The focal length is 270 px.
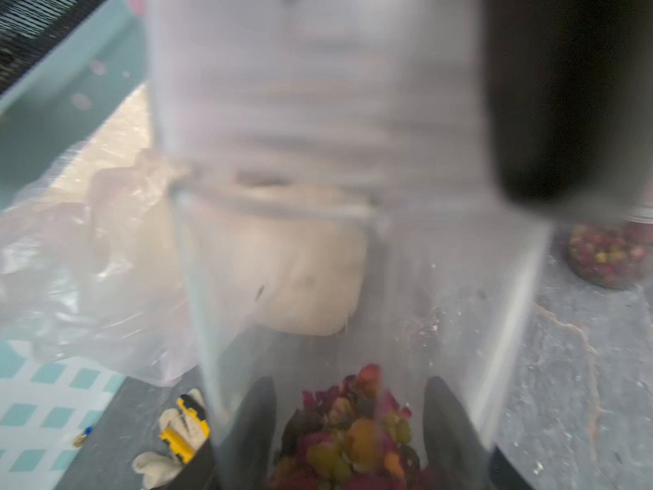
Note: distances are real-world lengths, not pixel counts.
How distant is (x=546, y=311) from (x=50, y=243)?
0.351 meters

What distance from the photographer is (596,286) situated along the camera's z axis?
0.757ft

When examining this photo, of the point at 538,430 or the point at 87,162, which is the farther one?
the point at 87,162

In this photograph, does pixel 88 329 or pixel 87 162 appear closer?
pixel 88 329

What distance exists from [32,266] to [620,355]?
0.379m

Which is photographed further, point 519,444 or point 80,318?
point 519,444

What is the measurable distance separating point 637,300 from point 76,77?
75.1 cm

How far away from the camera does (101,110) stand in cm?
47.8

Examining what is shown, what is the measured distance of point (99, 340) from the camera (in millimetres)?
143

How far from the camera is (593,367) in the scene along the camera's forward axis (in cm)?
20.9

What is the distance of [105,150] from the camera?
0.935 ft

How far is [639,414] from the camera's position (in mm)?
185

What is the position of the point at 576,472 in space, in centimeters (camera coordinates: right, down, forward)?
(18.4, 15.7, 19.0)

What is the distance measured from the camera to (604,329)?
0.216 m

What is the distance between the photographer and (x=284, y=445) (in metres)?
0.067

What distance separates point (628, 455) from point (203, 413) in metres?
0.425

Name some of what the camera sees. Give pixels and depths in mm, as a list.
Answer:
- moldy dried flower tea [351, 437]: 55 mm

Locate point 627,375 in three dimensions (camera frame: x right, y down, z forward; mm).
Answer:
(235, 96, 197)
